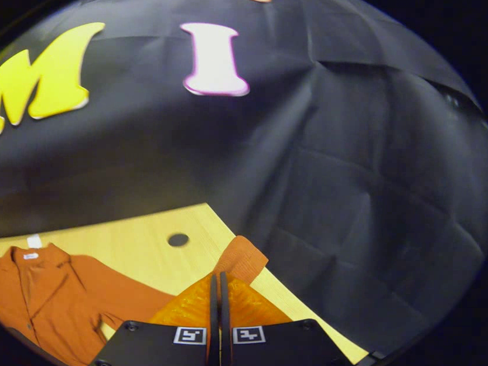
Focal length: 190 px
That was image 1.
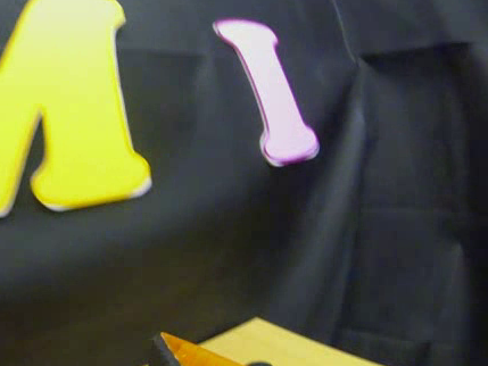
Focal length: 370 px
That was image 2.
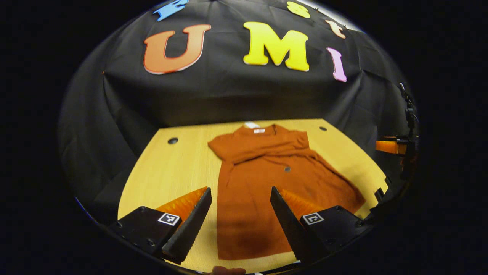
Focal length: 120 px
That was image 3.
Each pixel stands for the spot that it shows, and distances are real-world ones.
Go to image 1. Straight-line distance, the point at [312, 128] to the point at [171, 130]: 46.5 centimetres.
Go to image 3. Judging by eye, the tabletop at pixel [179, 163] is 37.3 centimetres from the camera.
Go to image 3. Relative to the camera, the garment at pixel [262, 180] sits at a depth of 32.6 centimetres.
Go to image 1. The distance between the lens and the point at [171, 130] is 40.9 centimetres.
